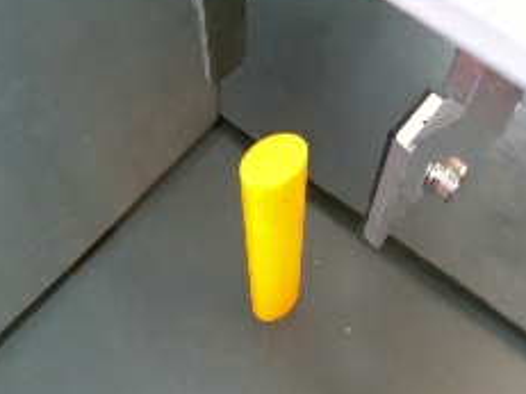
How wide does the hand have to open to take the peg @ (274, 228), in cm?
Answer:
A grasp on the peg @ (274, 228) requires a jaw opening of about 3.2cm.
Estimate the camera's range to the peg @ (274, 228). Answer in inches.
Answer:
The peg @ (274, 228) appears at a camera distance of 6.9in.
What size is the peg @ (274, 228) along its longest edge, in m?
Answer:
In real life, the peg @ (274, 228) is about 0.100m long.
